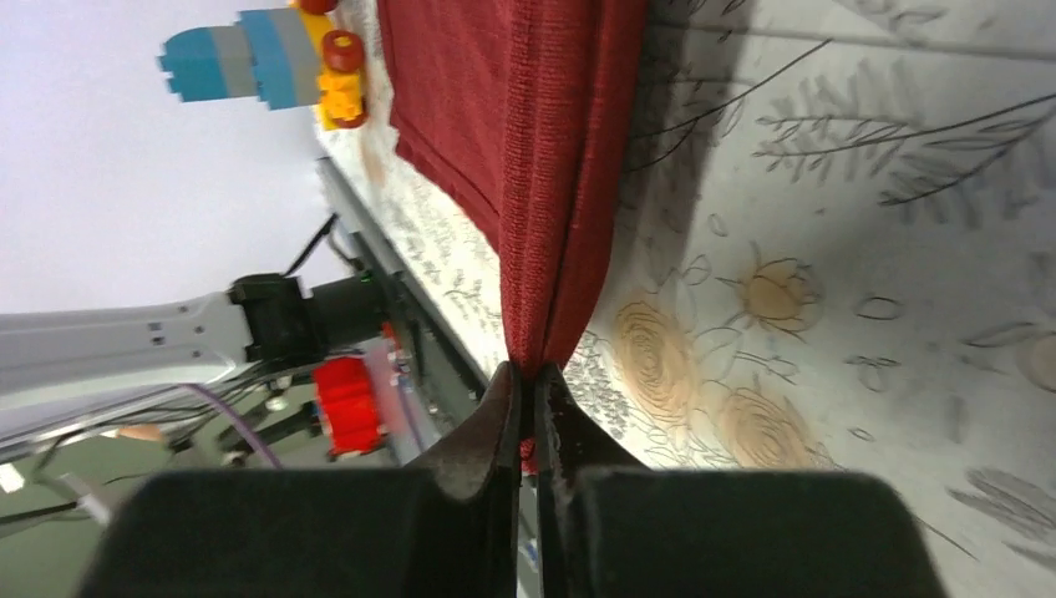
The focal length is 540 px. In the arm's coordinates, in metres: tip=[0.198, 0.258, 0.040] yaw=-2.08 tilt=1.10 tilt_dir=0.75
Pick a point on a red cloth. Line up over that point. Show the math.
Red cloth: pixel (518, 106)
Where the gripper would land: (640, 331)
Offset right in the picture ≈ -0.020 m
Offset up in the picture ≈ 0.065 m
Picture right, in the arm's axes = (cos(yaw), sin(yaw)) = (cos(-2.08), sin(-2.08)) = (-0.487, -0.873)
Picture up, in the arm's axes = (-sin(yaw), cos(yaw)) = (0.873, -0.487)
Move = offset right * picture right + offset up * picture up = -0.020 * (-0.487, -0.873) + 0.065 * (0.873, -0.487) = (0.066, -0.014) m
New position = tip + move = (0.198, 0.258) + (0.066, -0.014) = (0.264, 0.244) m
Distance to move = sqrt(0.066^2 + (-0.014)^2) = 0.067 m
Lined up already (within 0.02 m)? 0.067 >= 0.02, so no
